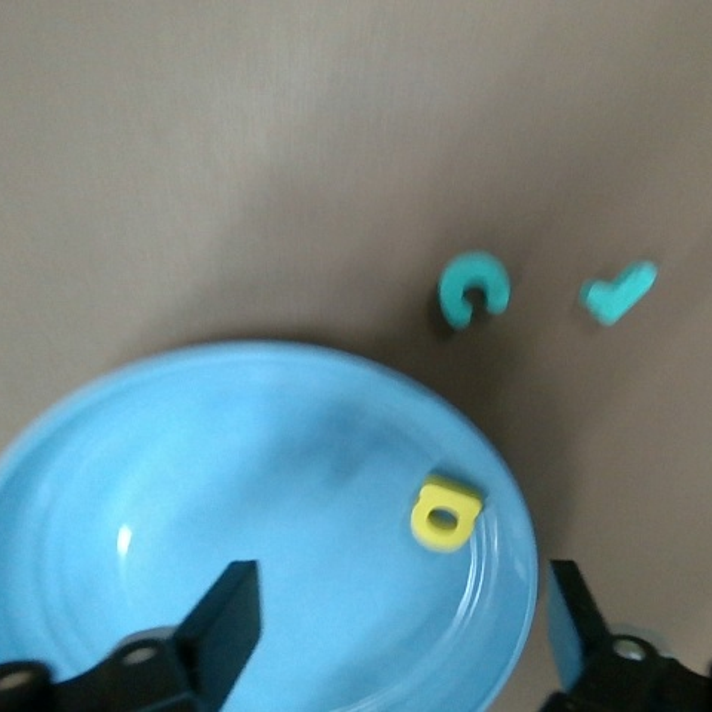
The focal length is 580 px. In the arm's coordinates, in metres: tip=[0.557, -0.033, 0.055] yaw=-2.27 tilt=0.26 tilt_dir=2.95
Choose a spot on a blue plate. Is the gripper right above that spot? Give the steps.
Blue plate: at (285, 456)
Going straight down, the gripper lands at: (393, 480)
Gap right in the image: about -0.039 m
Gap up in the image: about 0.013 m
Image right, in the arm's axes = (cos(yaw), sin(yaw)) = (cos(-2.27), sin(-2.27)) = (-0.644, -0.765)
Image up, in the arm's axes = (-sin(yaw), cos(yaw)) = (0.765, -0.644)
Move = gap right * image right + gap up * image up = -0.039 * (-0.644, -0.765) + 0.013 * (0.765, -0.644) = (0.035, 0.021) m
New position = tip + move = (0.557, -0.033) + (0.035, 0.021) = (0.592, -0.012) m
Distance to move = sqrt(0.035^2 + 0.021^2) = 0.041 m
Lined up (within 0.02 m)? 0.041 >= 0.02, so no
